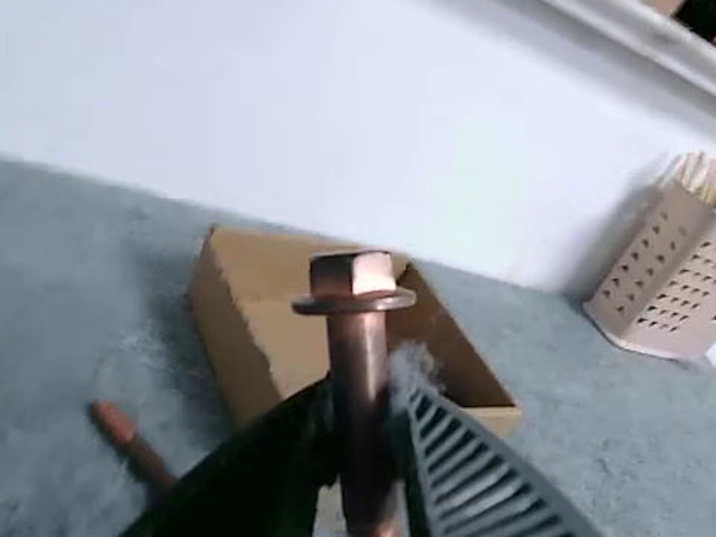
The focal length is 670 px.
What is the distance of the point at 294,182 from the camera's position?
0.536 metres

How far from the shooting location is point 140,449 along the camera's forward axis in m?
0.295

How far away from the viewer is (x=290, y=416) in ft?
0.392

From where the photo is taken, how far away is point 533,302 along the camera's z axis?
63.9cm

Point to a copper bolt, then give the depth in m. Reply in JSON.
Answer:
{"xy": [348, 309], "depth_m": 0.112}

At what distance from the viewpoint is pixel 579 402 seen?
513 millimetres

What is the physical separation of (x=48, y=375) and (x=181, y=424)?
0.063m

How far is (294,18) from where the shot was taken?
1.515ft

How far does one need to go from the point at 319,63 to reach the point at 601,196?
0.326 metres

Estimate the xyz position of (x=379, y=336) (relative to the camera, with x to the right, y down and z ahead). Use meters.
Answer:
(0.004, 0.012, 0.115)

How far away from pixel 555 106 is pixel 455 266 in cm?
17.0

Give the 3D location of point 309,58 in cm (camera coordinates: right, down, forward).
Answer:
(-3.4, -14.7, 48.1)

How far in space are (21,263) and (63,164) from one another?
4.92 inches

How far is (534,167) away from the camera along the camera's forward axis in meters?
0.608

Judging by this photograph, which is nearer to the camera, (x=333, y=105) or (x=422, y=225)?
(x=333, y=105)

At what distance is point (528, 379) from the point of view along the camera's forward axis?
50.9cm

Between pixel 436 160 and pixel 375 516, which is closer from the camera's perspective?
pixel 375 516

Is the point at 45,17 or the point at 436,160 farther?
the point at 436,160
